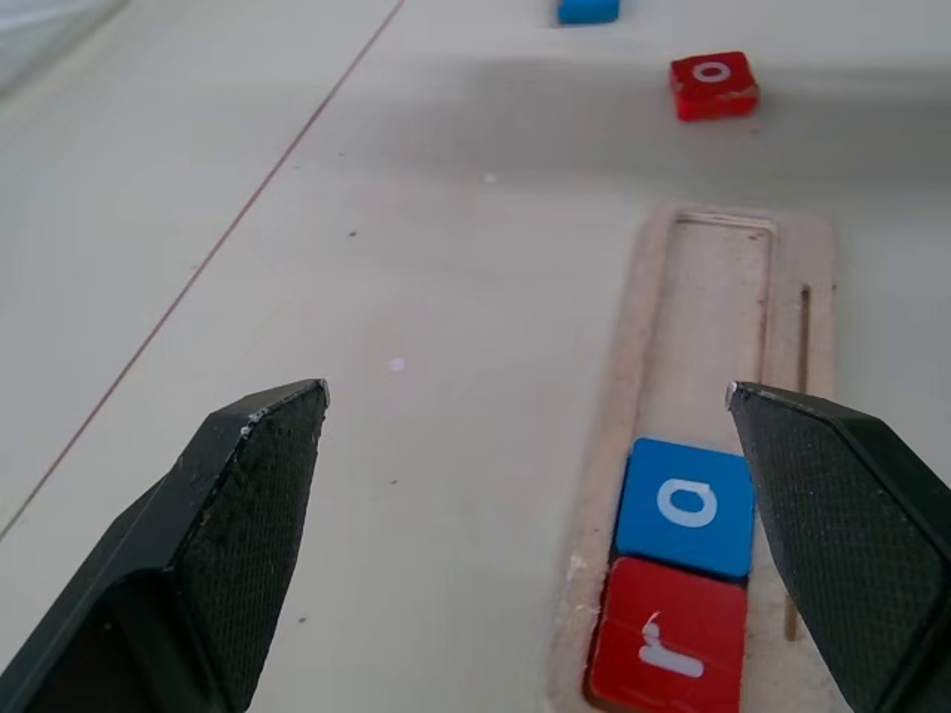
(1) Ignore everything else; how wide is the blue block at (685, 516)?
Solution: 3.1 cm
(2) How far from the red tile at (672, 632) is the blue block at (685, 516)?
Solution: 2.8 cm
